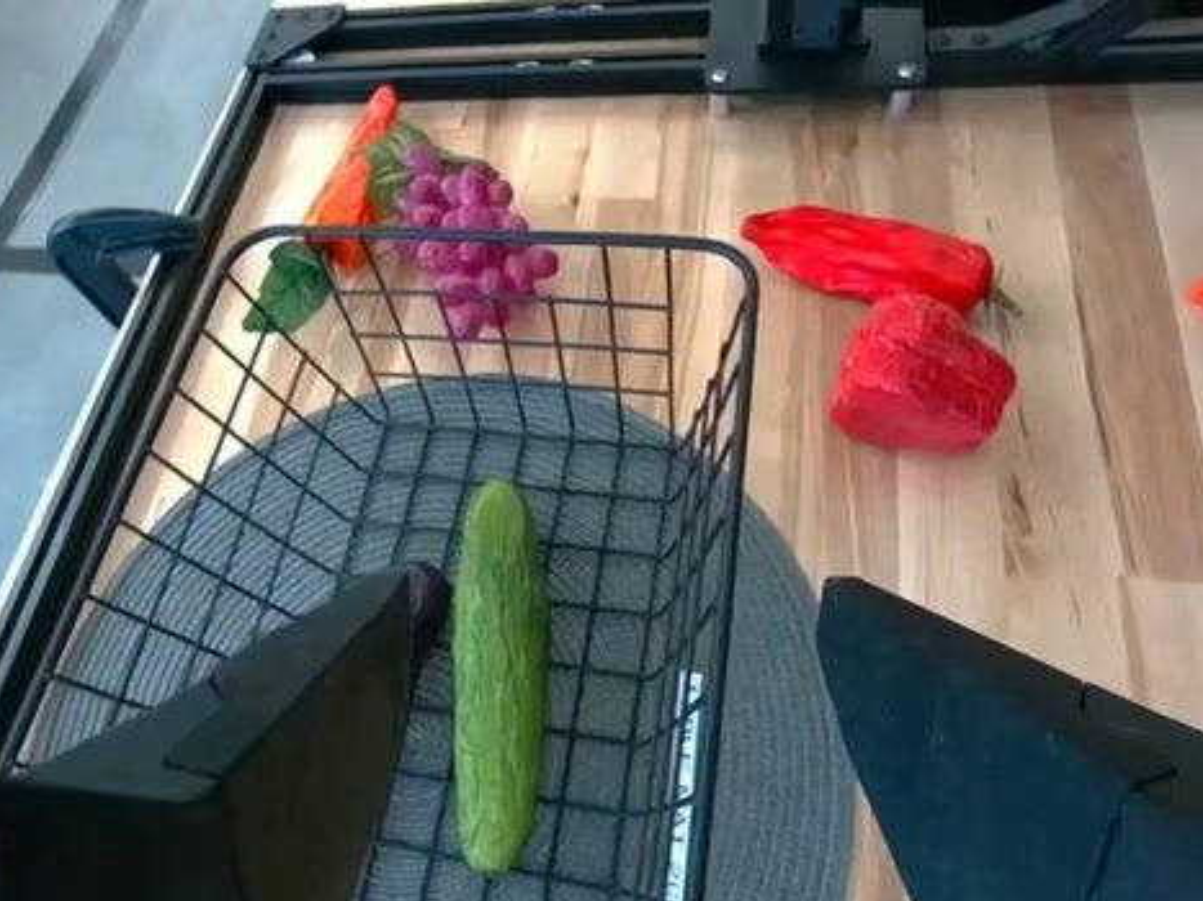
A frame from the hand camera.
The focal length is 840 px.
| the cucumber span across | 1.4 in |
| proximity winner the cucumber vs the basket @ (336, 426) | The cucumber |
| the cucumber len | 6.3 in |
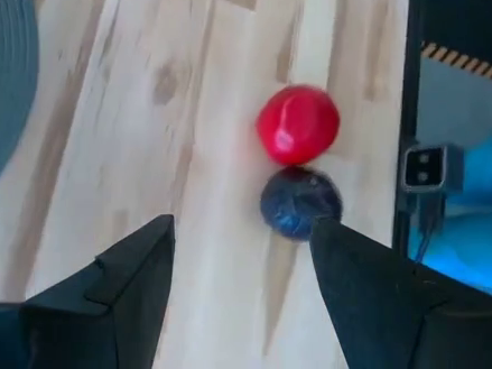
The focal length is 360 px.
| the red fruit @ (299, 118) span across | 2.6 in |
